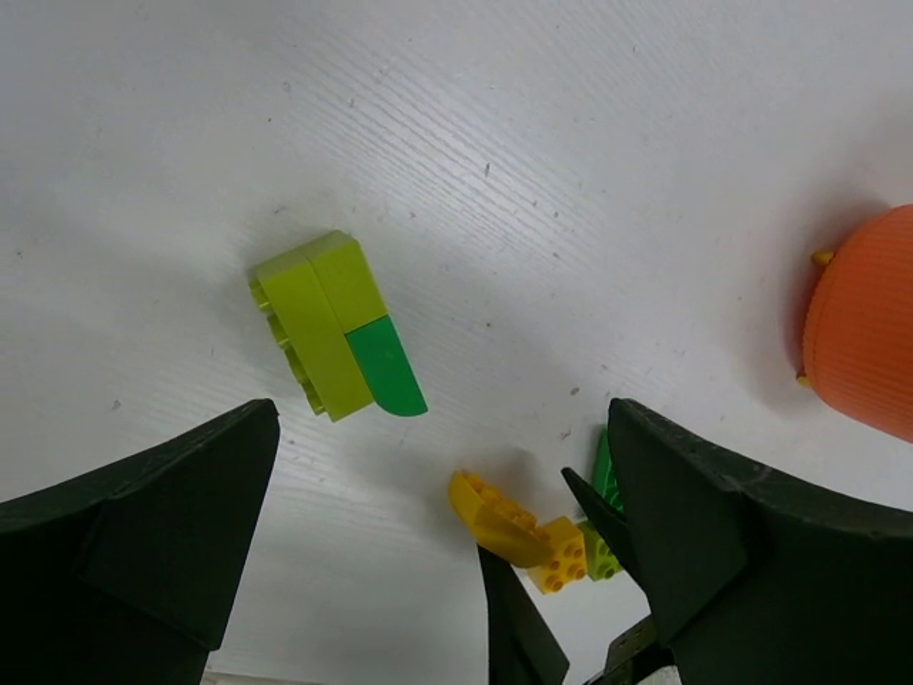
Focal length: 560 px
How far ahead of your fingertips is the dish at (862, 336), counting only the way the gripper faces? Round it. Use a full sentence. Only counting the approach direction, the dish at (862, 336) is forward of the fingertip plane by 0.13 meters.
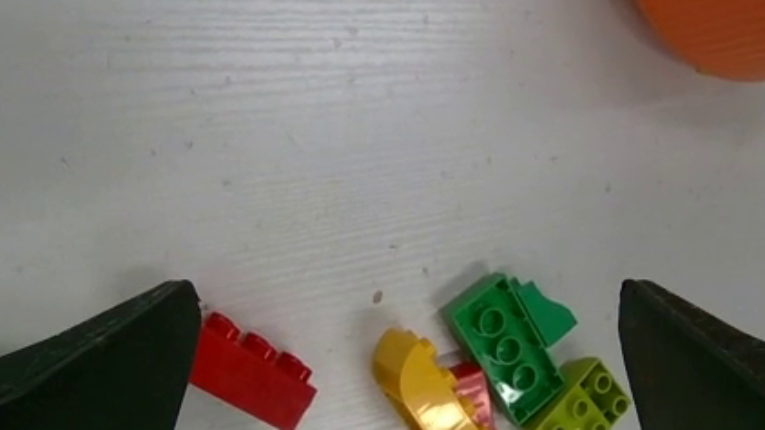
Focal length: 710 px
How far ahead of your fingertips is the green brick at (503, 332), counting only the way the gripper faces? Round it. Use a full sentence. Only counting the approach direction, the green brick at (503, 332) is forward of the fingertip plane by 0.08 meters.
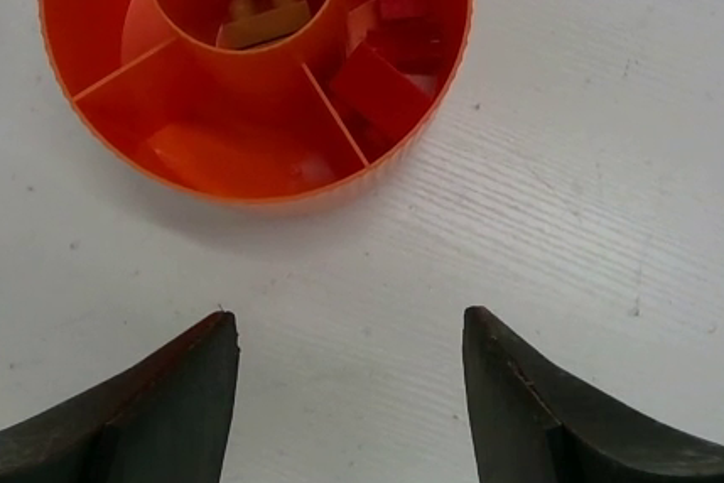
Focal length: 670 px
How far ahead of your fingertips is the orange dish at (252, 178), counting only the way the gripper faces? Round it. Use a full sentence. Only counting the approach direction, the orange dish at (252, 178) is forward of the fingertip plane by 0.13 meters.
